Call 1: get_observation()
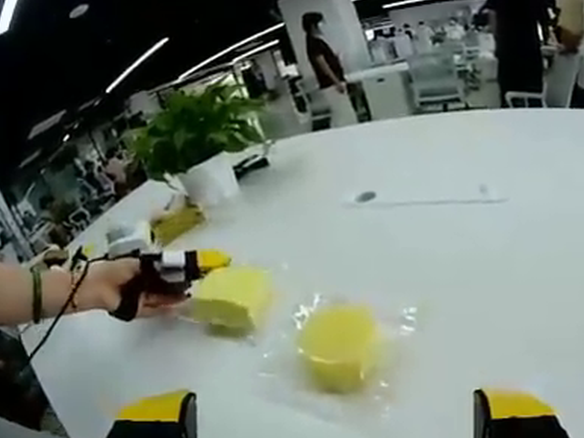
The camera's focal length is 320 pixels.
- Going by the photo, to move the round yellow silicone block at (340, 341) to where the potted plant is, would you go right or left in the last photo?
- left
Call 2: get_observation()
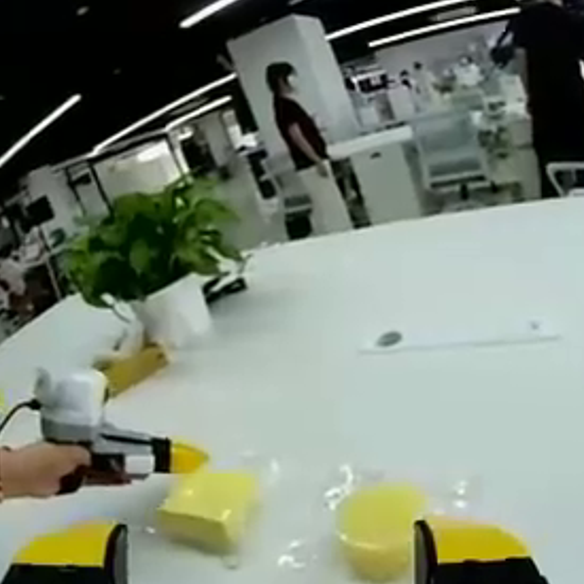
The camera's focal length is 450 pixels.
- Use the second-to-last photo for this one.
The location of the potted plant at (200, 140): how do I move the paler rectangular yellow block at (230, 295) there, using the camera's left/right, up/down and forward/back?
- left: 199 mm, up: 332 mm and forward: 313 mm
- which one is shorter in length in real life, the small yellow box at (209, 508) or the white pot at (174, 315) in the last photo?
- the small yellow box
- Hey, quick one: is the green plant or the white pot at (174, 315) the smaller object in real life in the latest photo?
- the white pot
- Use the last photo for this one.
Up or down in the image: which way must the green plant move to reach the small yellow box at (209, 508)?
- down
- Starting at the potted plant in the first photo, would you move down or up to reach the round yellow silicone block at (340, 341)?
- down
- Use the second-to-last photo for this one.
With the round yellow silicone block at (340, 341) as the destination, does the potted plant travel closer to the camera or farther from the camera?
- closer
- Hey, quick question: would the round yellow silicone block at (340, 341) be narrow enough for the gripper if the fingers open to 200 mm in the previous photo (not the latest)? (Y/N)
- Y
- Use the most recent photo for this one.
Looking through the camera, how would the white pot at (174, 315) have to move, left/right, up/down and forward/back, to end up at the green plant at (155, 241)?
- left: 25 mm, up: 137 mm and back: 66 mm
